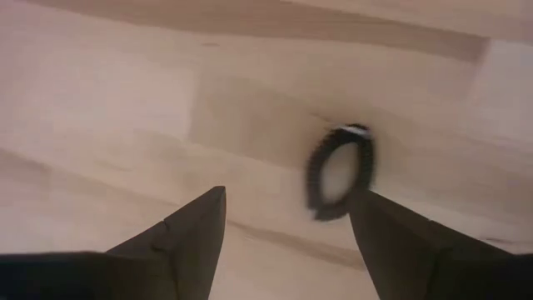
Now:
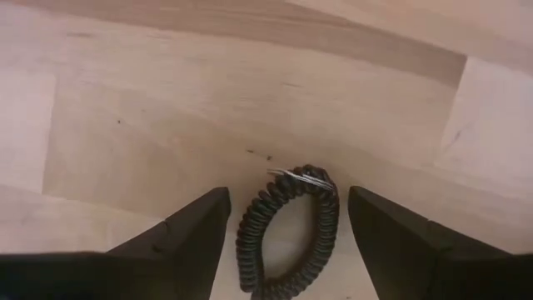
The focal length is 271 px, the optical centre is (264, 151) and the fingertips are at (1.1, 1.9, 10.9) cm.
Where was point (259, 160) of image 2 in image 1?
[319, 121]
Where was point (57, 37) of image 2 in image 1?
[195, 46]
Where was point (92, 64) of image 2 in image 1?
[215, 62]
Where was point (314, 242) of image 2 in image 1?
[360, 177]
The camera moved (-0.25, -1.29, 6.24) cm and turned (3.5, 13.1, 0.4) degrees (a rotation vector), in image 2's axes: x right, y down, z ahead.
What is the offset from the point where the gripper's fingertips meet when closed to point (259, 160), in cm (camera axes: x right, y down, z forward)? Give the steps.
Match in image 1: (319, 121)
Lens distortion: small
With the camera's turn undone = (319, 121) rotated by (-3.5, -13.1, -0.4) degrees = (256, 138)
Shift in y = 138 − 160 = -22 px
Pixels from centre = 138 − 151 = -13 px
Depth = (focal length × move down − pixels from centre × move ahead) / shift = (271 × (-1.29) − (-13) × 6.24) / (-22) = (-349.59 − (-81.12)) / (-22) = -268.47 / (-22) = 12.2 cm
Right of the camera = (x − centre x) × depth / focal length = (259 − 264) × 12.2 / 271 = -0.2 cm
Down from the camera = (y − centre y) × depth / focal length = (160 − 151) × 12.2 / 271 = 0.4 cm
From the fingertips = (right, down, depth) − fingertips = (-0.2, 0.4, 12.2) − (1.1, 1.9, 10.9) = (-1.3, -1.5, 1.3) cm
Would the fingertips close on that exact spot? no
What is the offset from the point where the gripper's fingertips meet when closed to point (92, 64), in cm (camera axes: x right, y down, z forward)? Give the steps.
Match in image 1: (215, 62)
Lens distortion: small
With the camera's turn undone = (215, 62) rotated by (-3.5, -13.1, -0.4) degrees = (148, 75)
Shift in x = 148 − 92 = 56 px
Pixels from centre = 148 − 264 = -116 px
Depth = (focal length × move right − pixels from centre × move ahead) / shift = (271 × (-0.25) − (-116) × 6.24) / 56 = (-67.75 − (-723.84)) / 56 = 656.09 / 56 = 11.7 cm
Right of the camera = (x − centre x) × depth / focal length = (92 − 264) × 11.7 / 271 = -7.4 cm
Down from the camera = (y − centre y) × depth / focal length = (64 − 151) × 11.7 / 271 = -3.8 cm
From the fingertips = (right, down, depth) − fingertips = (-7.4, -3.8, 11.7) − (1.1, 1.9, 10.9) = (-8.5, -5.7, 0.8) cm
Would the fingertips close on that exact spot? no
